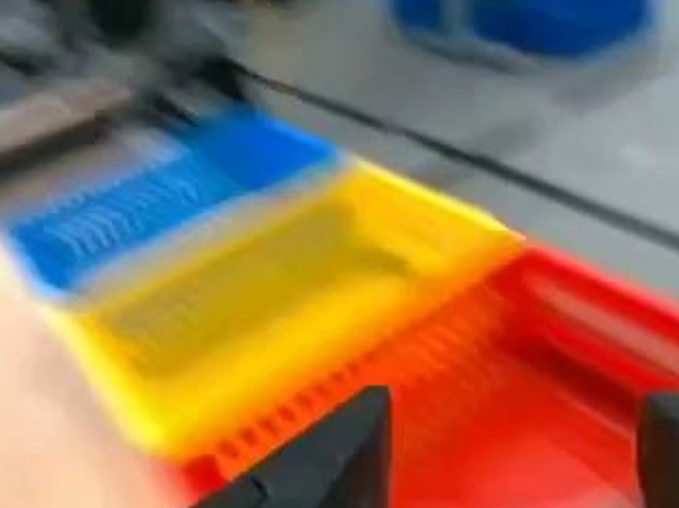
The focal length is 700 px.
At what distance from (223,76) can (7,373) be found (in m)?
0.338

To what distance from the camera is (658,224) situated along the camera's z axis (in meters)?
1.726

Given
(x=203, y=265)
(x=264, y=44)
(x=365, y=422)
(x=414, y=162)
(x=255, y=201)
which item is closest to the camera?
(x=365, y=422)

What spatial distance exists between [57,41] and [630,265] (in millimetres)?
1623

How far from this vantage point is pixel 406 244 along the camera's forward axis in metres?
0.323

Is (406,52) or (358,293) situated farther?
(406,52)

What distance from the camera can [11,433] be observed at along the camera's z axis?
0.329 m

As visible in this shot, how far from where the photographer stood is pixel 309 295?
1.132 feet

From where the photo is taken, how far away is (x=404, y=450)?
0.253 metres

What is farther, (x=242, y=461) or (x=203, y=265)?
(x=203, y=265)

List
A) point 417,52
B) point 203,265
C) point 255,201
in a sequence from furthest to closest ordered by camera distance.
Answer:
point 417,52 > point 255,201 > point 203,265

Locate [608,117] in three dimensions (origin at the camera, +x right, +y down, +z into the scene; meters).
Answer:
(0.922, -0.470, 2.300)

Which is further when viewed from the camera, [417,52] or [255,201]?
[417,52]

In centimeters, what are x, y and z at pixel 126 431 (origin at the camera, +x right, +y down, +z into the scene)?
(-9.0, 7.7, 31.1)

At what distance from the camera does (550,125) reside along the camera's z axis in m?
2.329

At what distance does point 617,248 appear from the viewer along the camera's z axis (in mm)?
1689

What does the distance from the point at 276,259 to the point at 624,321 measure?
168 mm

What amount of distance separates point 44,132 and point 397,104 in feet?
7.510

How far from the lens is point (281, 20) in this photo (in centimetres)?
407.9

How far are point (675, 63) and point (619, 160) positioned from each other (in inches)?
31.22

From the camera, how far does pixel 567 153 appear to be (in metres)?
2.148

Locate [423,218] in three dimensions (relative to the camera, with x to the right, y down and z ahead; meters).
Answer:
(0.038, -0.015, 0.304)

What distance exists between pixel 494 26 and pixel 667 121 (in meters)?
1.052
